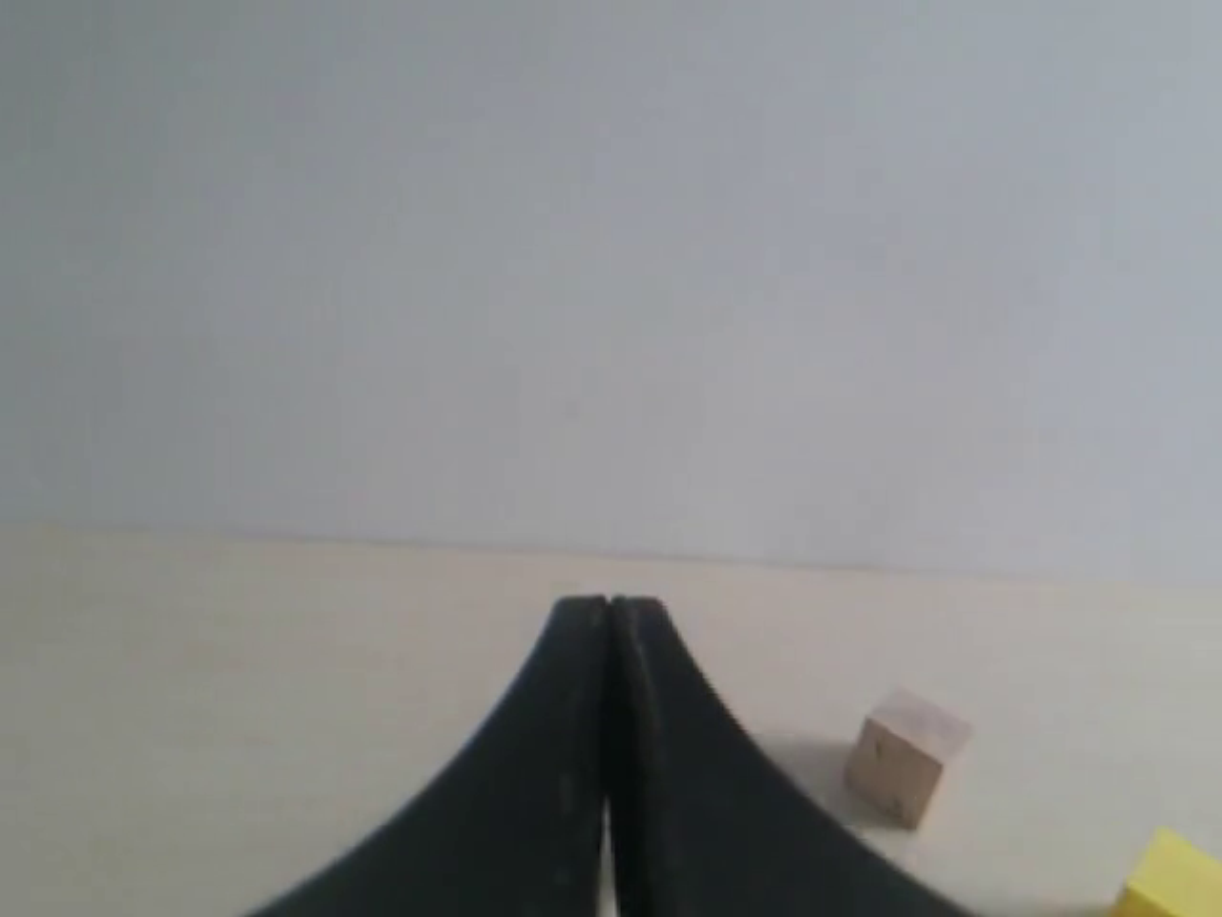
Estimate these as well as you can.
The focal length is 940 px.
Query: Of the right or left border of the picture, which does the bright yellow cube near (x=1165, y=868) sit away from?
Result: Left.
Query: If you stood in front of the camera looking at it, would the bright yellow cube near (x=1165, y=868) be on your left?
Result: Yes.
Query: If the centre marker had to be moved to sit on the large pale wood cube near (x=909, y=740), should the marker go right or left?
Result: Right.
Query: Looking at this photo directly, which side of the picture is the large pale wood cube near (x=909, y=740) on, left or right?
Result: Right.
